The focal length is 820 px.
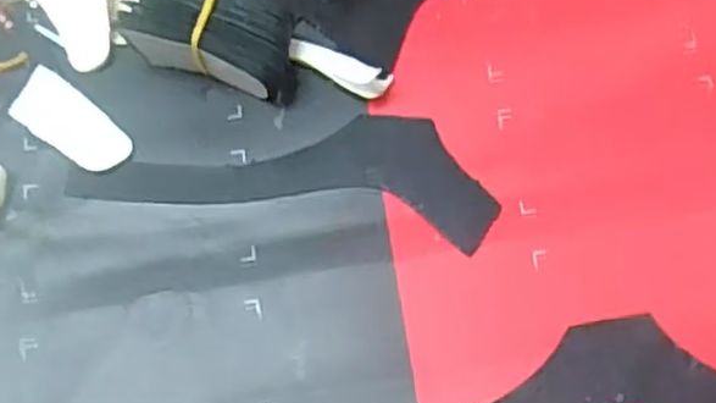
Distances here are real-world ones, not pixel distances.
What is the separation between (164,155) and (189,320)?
0.079 metres

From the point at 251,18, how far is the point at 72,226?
12.1 cm

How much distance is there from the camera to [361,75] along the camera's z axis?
0.379 meters

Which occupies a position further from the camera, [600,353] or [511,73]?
[511,73]

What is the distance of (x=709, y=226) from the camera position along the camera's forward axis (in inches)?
13.69

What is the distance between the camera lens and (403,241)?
356 millimetres

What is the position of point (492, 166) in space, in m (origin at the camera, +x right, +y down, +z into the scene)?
(0.060, -0.016, 0.368)

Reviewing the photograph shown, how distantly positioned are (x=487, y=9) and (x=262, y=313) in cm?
18.0

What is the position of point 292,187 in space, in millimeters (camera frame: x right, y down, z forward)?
(-29, -6, 370)

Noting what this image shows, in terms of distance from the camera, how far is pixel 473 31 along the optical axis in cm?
39.3

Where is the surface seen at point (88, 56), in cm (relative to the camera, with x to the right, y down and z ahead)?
(-12.8, -6.9, 39.9)

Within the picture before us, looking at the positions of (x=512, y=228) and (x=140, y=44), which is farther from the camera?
(x=140, y=44)

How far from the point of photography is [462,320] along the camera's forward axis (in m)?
0.339

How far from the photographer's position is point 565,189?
362 mm

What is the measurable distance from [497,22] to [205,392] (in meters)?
0.215

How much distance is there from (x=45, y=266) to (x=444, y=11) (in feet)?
0.706

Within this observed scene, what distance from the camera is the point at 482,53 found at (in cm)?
38.9

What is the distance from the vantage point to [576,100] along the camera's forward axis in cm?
38.0

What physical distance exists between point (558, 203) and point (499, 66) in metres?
0.073

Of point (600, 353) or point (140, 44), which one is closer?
point (600, 353)

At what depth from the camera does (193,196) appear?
37.1 cm
